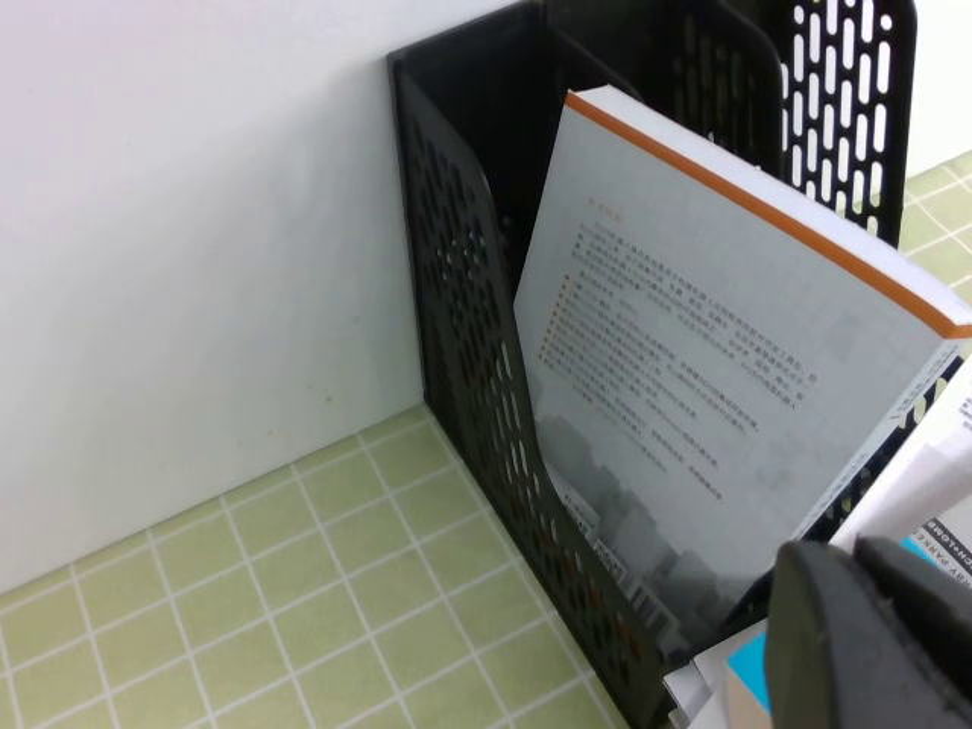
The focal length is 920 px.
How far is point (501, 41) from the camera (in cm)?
46.8
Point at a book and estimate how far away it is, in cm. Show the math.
Pixel: (726, 342)
Edge pixels: (531, 239), (834, 494)
Size in pixels = sqrt((834 - 531)^2 + (494 - 239)^2) = 396 px
Real size: about 19.6 cm
Distance = focal length * real size / size in pixels = 920 * 19.6 / 396 = 45.5 cm
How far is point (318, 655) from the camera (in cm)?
55.3
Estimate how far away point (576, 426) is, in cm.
52.4
